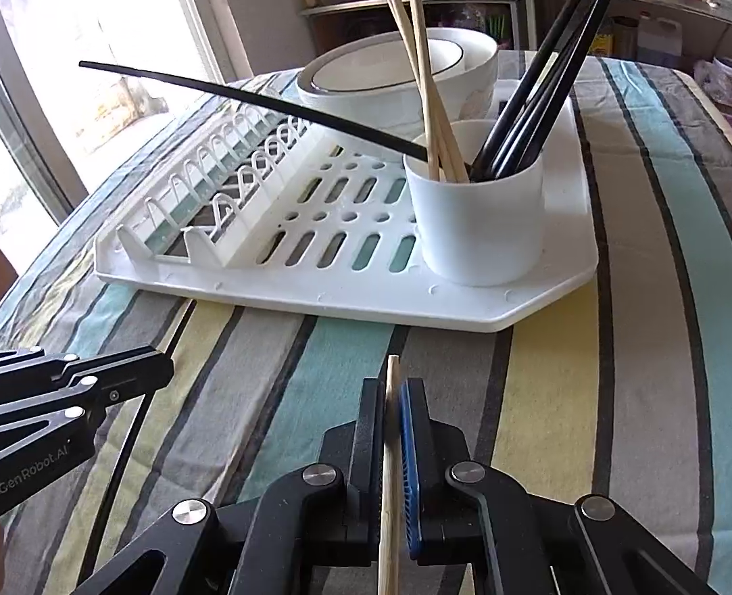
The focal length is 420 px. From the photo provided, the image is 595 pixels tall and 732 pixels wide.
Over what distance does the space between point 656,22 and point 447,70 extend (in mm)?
1271

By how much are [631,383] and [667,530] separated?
71 millimetres

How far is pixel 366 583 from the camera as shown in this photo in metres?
0.135

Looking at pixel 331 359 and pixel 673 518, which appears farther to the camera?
pixel 331 359

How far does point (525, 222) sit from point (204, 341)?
0.190 metres

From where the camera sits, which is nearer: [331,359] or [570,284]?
[570,284]

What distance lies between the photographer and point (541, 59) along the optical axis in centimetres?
16.3

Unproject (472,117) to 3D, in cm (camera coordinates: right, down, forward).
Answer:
(7.2, -12.3, 26.0)

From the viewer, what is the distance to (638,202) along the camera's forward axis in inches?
9.09

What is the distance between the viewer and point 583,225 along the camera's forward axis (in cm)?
20.5

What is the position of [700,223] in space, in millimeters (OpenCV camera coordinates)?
(220, -48, 206)

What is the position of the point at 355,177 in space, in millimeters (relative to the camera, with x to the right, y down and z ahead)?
(-9, -90, 305)

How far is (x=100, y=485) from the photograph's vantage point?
0.184 m

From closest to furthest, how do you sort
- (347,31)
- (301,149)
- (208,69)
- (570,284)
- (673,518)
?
(673,518) → (570,284) → (301,149) → (208,69) → (347,31)

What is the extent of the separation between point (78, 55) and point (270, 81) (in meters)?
2.596

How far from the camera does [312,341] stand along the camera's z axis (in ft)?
0.716

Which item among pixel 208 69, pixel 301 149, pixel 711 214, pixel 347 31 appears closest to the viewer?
pixel 711 214

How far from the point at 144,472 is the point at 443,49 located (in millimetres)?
353

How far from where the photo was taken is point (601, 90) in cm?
34.1

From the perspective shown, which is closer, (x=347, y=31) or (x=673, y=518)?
(x=673, y=518)

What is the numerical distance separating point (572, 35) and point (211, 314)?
248 millimetres

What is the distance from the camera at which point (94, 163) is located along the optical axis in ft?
8.770

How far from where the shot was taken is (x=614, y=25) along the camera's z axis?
960mm
